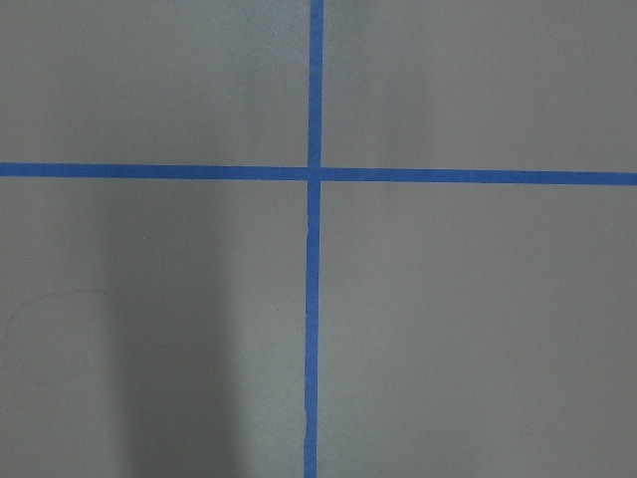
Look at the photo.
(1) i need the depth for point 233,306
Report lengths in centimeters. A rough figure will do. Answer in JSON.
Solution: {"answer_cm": 35}
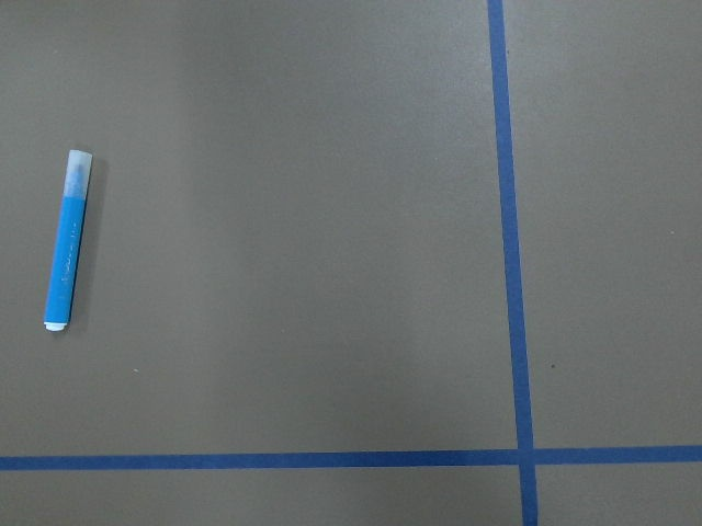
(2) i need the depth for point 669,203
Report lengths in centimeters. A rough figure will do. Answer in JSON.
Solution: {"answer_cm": 33}
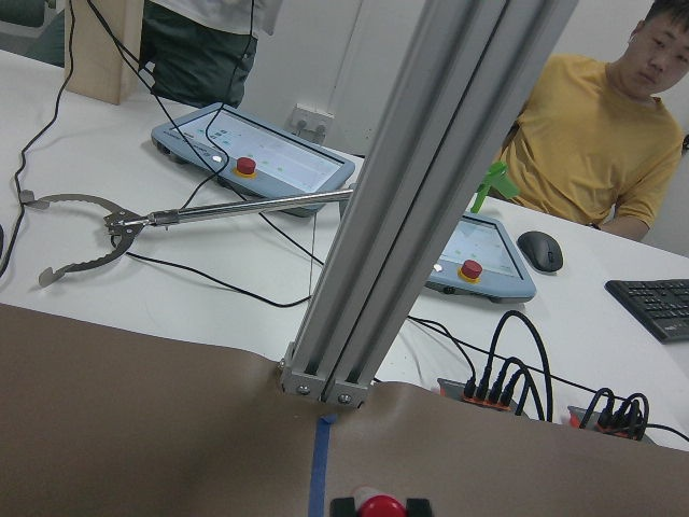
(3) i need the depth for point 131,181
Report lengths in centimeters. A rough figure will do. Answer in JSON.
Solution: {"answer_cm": 72}
